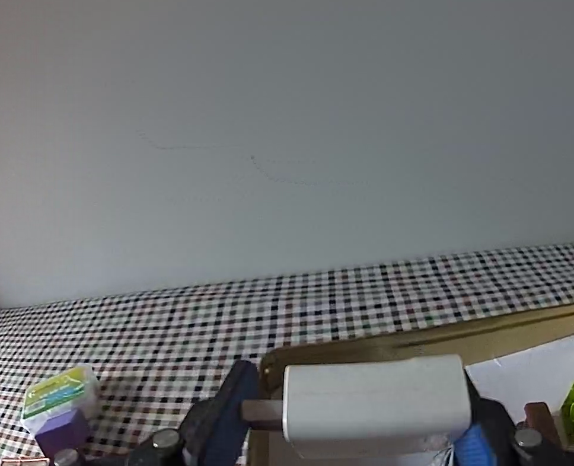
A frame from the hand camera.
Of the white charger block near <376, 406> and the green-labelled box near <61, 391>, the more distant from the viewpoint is the green-labelled box.
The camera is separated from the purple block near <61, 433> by 197 mm.
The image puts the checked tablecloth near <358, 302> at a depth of 336 mm.
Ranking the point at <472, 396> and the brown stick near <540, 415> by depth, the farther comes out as the brown stick near <540, 415>.
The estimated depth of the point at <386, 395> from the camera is 77 mm.
